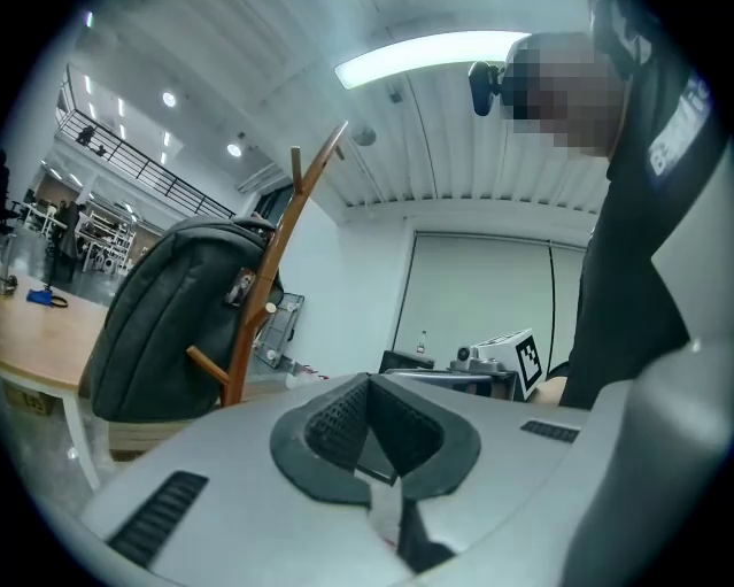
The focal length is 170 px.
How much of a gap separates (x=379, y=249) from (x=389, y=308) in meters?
0.814

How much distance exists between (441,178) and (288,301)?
2.678 m

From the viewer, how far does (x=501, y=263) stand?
178.0cm

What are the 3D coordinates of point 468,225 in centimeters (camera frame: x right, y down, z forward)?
(128.3, -85.8, 193.2)

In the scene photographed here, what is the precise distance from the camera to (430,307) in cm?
198.8

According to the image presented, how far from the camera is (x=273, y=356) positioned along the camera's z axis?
2.147m

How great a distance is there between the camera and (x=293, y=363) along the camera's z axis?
2231 millimetres

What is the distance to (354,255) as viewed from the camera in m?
2.400

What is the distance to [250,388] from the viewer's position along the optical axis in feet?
5.159

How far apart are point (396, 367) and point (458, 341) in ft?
3.108

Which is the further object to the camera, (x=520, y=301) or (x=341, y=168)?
(x=341, y=168)

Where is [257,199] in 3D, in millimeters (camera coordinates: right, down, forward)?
(-3900, -3362, 5123)

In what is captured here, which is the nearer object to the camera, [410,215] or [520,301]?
[520,301]

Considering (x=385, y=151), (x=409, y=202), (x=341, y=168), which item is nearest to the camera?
(x=385, y=151)

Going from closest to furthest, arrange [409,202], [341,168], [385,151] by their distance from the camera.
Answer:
[385,151], [341,168], [409,202]

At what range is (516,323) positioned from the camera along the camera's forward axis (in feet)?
5.104

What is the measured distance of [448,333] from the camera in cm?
182.5

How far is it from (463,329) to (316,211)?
3.140 meters

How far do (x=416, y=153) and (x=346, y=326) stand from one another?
210.1 centimetres

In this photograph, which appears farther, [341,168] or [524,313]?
[341,168]

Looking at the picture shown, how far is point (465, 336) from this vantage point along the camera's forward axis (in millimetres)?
1748

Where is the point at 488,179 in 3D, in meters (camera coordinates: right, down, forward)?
(1.332, -1.240, 1.453)

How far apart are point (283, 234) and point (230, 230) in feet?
0.328
